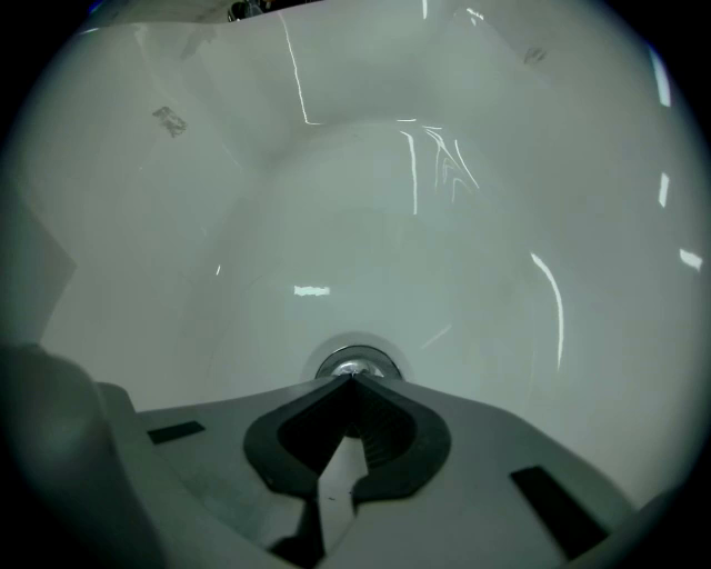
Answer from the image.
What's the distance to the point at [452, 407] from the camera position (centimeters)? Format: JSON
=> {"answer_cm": 6}
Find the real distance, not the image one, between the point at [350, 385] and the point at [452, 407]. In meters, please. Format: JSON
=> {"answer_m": 0.06}
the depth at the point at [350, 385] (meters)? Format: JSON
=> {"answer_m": 0.10}
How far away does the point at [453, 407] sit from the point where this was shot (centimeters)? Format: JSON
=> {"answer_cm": 6}
